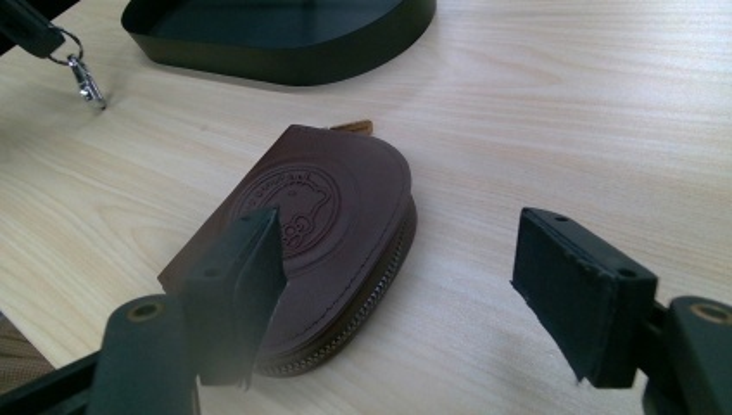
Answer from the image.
From where this photo was taken, how far away is pixel (35, 223)? In mm, please. Format: JSON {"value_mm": 243}
From where this photo was taken, how far away is pixel (311, 388)? In mm, please. Format: JSON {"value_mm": 143}
From where this photo was taken, how far away is pixel (197, 280)? In mm, please. Format: JSON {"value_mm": 65}
From where this photo was taken, how far away is pixel (404, 303)? In mm, please. Format: JSON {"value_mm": 153}
From where this photo was taken, how far away is pixel (560, 230)? In mm, please. Format: JSON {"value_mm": 83}
